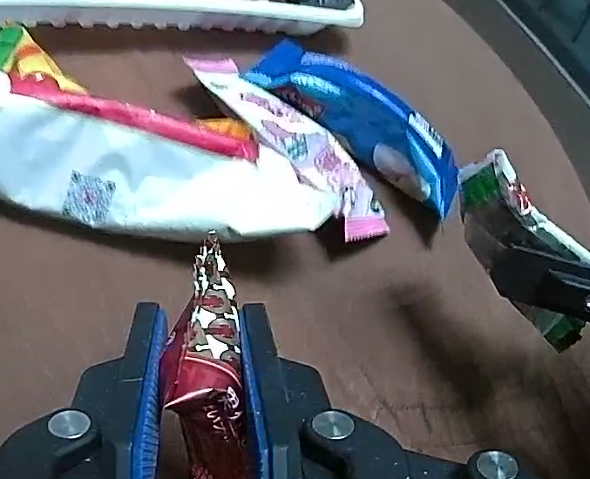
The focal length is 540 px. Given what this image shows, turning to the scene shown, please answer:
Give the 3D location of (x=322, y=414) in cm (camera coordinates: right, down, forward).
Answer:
(0.5, 2.9, 8.8)

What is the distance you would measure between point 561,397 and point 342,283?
0.482 feet

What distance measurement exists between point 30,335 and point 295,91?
17.6 centimetres

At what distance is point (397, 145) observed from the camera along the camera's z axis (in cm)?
26.9

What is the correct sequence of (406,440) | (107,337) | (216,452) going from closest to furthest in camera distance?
1. (216,452)
2. (107,337)
3. (406,440)

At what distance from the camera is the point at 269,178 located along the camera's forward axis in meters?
0.199

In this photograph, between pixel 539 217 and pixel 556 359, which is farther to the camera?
pixel 556 359

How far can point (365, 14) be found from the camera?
16.07 inches

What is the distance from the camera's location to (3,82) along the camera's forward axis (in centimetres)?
16.2

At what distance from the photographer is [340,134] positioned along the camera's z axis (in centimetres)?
28.1

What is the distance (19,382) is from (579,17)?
281.9 centimetres

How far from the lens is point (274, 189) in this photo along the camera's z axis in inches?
7.83

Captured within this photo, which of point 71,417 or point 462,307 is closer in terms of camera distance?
point 71,417

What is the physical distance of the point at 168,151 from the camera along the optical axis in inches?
7.31

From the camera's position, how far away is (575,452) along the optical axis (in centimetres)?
24.5

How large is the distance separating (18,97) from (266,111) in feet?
0.377

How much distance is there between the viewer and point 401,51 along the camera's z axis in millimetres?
395

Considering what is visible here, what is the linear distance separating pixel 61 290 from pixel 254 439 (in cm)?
11.7

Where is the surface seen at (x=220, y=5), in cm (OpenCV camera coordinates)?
(-3.8, -12.5, 26.9)

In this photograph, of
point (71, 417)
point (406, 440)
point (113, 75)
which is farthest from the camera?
point (113, 75)

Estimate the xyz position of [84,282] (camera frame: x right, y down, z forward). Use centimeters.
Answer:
(-7.4, 1.6, 18.3)

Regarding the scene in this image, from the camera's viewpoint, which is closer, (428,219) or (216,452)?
(216,452)

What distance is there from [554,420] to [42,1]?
0.330 m
